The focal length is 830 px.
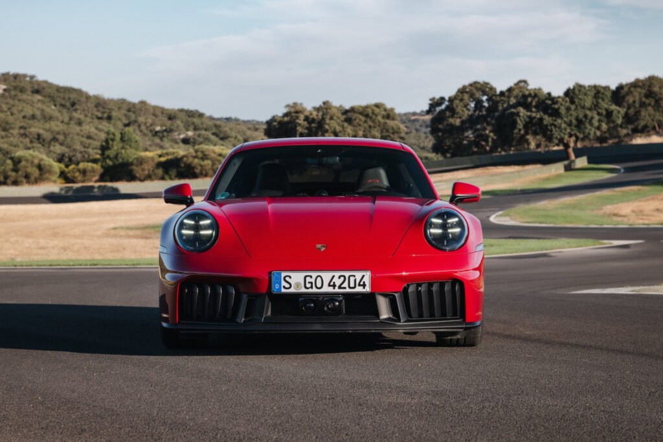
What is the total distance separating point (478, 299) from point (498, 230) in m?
21.3

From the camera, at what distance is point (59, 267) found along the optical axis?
50.2ft

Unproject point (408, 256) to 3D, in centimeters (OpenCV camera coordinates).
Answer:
(46, 21, 495)

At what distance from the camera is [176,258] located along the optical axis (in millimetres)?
5082

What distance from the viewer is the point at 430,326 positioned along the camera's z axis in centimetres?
494

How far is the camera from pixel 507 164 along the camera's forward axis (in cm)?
7769

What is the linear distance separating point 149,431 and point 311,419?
71cm

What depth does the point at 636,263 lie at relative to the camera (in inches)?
535

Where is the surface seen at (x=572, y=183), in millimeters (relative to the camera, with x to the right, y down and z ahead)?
(16234, -2534, 55719)

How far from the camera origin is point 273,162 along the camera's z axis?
6.33m

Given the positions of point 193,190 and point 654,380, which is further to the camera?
point 193,190

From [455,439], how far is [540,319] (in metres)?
3.80

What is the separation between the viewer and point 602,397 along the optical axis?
13.4 ft

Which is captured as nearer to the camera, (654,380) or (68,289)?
(654,380)

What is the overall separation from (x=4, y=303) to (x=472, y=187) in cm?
527

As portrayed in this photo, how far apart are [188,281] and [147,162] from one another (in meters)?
70.7

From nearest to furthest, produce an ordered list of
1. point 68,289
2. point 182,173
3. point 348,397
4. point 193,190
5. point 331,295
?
point 348,397 → point 331,295 → point 68,289 → point 193,190 → point 182,173

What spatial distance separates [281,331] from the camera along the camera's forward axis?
4.79 m

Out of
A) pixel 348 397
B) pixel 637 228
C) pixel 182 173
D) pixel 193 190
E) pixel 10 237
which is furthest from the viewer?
pixel 182 173

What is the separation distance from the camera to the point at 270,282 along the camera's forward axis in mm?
4852

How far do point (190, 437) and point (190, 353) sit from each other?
6.44 feet

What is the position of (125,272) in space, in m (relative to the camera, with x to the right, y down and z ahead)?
(-3.41, 0.85, 13.66)
